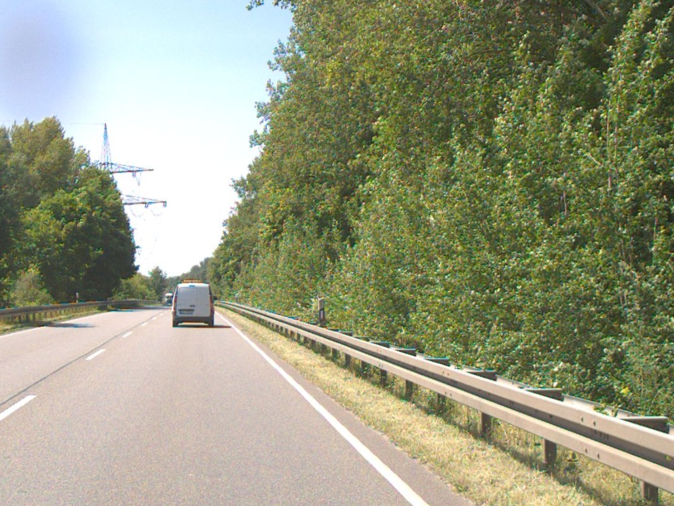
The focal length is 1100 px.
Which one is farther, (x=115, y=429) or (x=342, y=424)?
(x=342, y=424)

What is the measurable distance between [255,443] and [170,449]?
985 millimetres

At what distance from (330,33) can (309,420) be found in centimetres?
1037

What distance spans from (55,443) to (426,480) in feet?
12.7

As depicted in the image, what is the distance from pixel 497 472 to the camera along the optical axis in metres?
8.70

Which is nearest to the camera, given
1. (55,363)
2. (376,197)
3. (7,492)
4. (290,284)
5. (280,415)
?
(7,492)

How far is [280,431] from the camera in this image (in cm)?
1179

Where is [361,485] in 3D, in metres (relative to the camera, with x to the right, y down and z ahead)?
(0.19, 1.74, 8.63)

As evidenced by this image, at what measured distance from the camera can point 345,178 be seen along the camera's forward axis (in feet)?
141

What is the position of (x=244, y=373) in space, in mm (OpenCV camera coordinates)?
(-1714, 2100, 20045)

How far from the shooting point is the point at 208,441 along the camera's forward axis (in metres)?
10.9

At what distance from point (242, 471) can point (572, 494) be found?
277 centimetres

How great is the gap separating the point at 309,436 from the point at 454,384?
1594 mm

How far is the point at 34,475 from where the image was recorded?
342 inches

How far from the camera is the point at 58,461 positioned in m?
9.43

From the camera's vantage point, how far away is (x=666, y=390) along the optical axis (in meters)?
12.4

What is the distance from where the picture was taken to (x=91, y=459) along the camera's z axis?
9.61 m

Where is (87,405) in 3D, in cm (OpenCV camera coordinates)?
(-324, 189, 1399)

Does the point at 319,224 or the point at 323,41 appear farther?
the point at 319,224

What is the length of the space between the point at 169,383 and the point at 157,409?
402 cm

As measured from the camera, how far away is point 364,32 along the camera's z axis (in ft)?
75.2

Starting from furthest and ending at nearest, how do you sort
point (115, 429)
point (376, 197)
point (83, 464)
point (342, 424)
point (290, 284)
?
point (290, 284) > point (376, 197) > point (342, 424) > point (115, 429) > point (83, 464)

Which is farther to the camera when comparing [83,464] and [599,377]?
[599,377]
